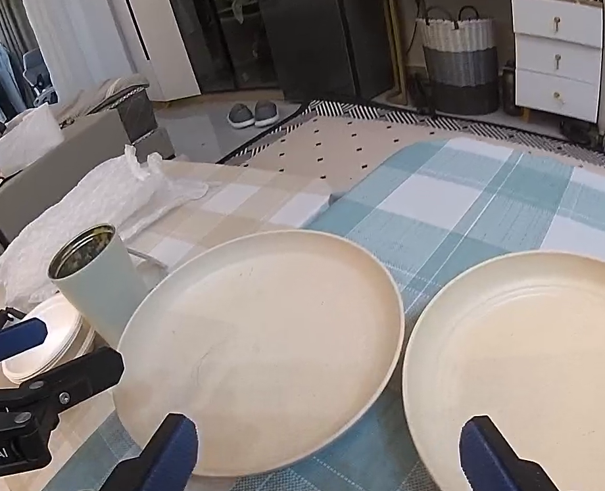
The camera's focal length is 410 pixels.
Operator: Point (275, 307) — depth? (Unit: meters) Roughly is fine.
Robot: 0.30 meters
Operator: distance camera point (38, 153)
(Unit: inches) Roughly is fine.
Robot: 37 inches
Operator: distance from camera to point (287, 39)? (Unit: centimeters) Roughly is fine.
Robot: 207 centimeters
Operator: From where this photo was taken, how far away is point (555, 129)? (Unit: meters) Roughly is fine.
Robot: 1.53 meters
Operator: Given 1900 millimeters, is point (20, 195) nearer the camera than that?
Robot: yes
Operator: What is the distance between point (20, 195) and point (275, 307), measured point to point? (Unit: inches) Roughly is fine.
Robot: 39 inches
